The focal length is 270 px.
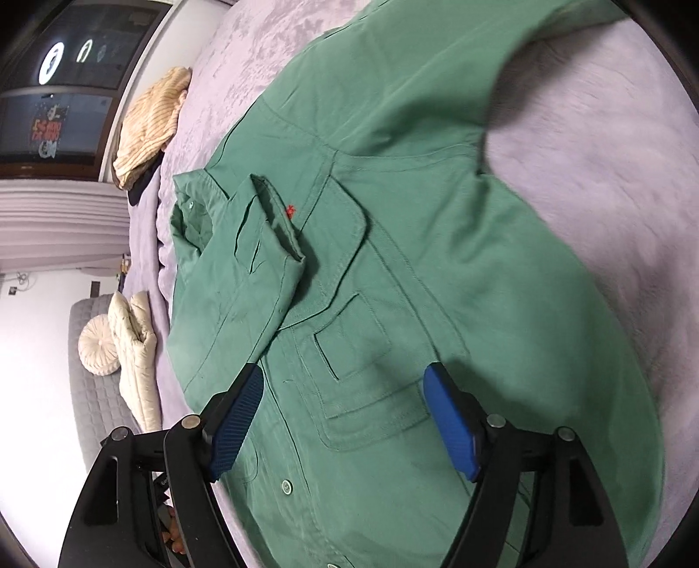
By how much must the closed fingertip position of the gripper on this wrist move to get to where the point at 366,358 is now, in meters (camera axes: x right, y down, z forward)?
(0.013, 0.001, 0.039)

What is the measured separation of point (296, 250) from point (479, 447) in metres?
0.181

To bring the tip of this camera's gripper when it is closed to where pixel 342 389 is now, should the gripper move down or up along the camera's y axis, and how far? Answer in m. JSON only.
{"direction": "down", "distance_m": 0.027}

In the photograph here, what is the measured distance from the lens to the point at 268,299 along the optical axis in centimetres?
23.4

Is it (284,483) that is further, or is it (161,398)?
(161,398)

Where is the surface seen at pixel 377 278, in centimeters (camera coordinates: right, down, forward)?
(2.0, -1.2, 16.3)

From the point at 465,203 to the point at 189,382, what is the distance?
0.447m

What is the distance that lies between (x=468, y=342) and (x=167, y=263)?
541 millimetres

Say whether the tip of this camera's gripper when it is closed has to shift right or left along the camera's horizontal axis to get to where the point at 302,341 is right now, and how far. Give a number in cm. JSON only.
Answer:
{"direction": "left", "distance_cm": 3.4}

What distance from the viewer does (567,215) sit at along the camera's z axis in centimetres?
8.4

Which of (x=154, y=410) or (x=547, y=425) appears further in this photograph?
(x=154, y=410)

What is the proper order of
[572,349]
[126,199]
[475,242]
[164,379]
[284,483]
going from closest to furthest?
[572,349] → [475,242] → [284,483] → [164,379] → [126,199]

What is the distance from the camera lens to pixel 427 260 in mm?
135

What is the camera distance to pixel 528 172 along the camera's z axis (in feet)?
0.315

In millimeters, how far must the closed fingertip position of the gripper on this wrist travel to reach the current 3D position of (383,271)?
65

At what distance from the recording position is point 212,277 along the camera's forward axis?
303 mm

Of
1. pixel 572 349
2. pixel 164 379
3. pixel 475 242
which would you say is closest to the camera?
pixel 572 349

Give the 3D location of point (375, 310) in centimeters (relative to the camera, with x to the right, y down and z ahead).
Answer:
(2.0, 0.8, 16.4)

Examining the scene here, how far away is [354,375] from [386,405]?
0.105ft

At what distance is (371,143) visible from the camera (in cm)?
14.1

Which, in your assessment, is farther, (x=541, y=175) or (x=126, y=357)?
(x=126, y=357)

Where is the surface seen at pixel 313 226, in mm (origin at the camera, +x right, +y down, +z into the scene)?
(-22, -53, 193)

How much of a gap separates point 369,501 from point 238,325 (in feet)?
0.692

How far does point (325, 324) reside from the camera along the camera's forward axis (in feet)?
0.635

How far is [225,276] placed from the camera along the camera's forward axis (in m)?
0.281

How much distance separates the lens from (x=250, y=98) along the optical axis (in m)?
0.274

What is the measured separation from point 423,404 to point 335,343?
77 mm
